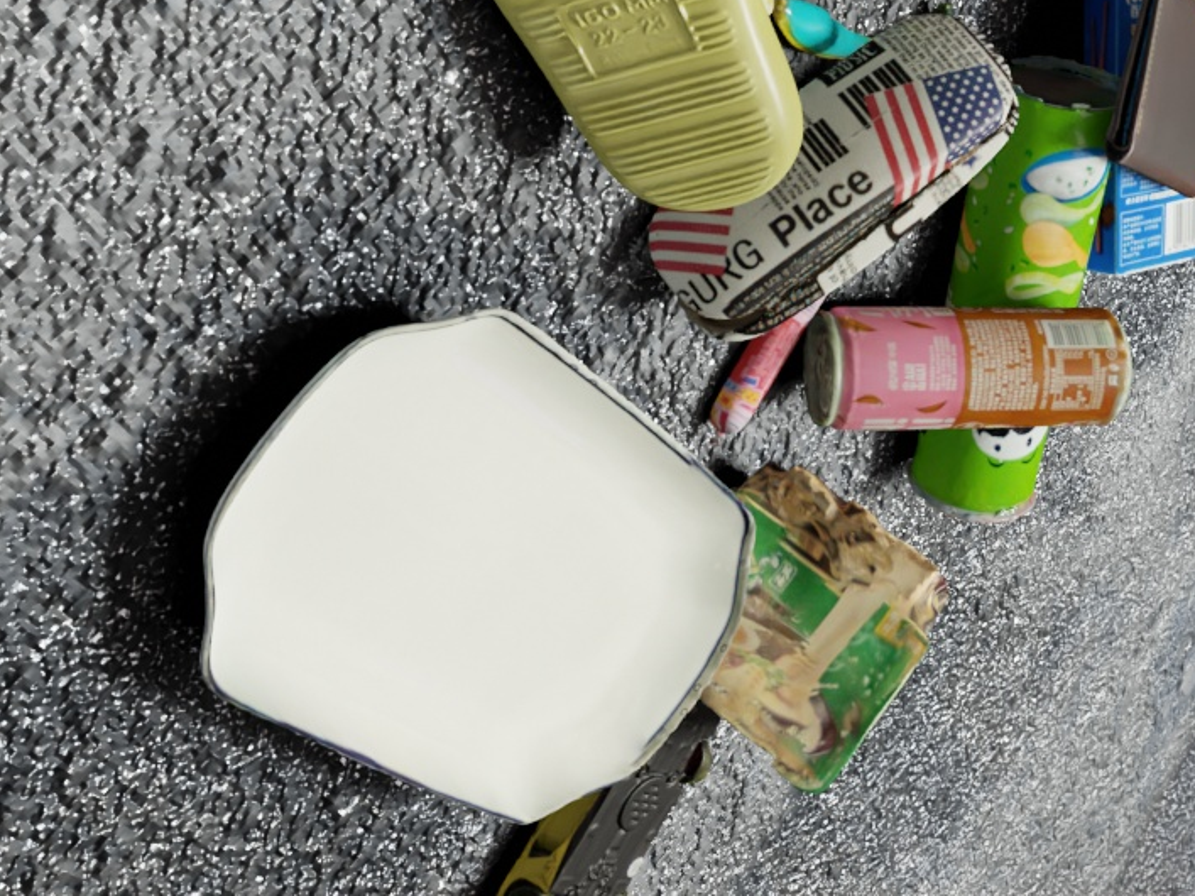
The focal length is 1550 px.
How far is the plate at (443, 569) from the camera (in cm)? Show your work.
Edge pixels: (265, 432), (681, 723)
Real span ~ 19.3 cm
Span in the image = sqrt((681 - 265)**2 + (723 - 432)**2) = 508 px
Depth = focal length * real span / span in the image = 1550 * 19.3 / 508 = 58.9 cm
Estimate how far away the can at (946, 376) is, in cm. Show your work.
Edge pixels: (804, 368), (1132, 368)
Real span ~ 15.5 cm
Span in the image = 1132 - 804 = 328 px
Depth = focal length * real span / span in the image = 1550 * 15.5 / 328 = 73.2 cm
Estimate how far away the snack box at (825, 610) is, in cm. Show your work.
Edge pixels: (871, 515), (725, 721)
Real span ~ 12.0 cm
Span in the image = sqrt((871 - 725)**2 + (721 - 515)**2) = 252 px
Depth = focal length * real span / span in the image = 1550 * 12.0 / 252 = 73.8 cm
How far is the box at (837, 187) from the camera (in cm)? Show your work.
Edge pixels: (681, 306), (988, 48)
Real span ~ 15.9 cm
Span in the image = sqrt((988 - 681)**2 + (306 - 48)**2) = 401 px
Depth = focal length * real span / span in the image = 1550 * 15.9 / 401 = 61.5 cm
